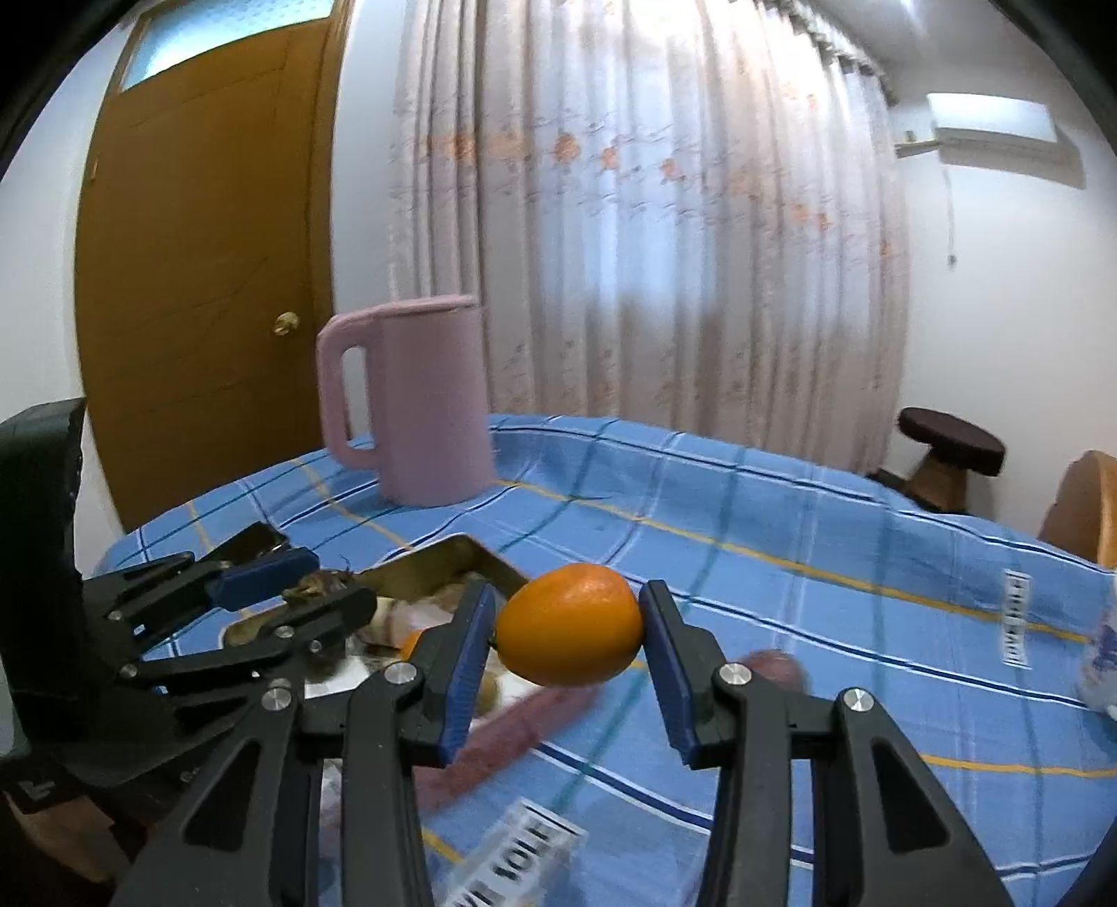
If only a small saucer is free to put one down on, which would fit on it less easily, the large orange at (x=572, y=628) or the pink jug?
=> the pink jug
Which would use up less space in a suitcase: the large orange at (x=572, y=628) or the pink jug?
=> the large orange
If a function returns true when its first argument is farther from the camera, does `check(the large orange at (x=572, y=628), the pink jug)` return true?
=> no
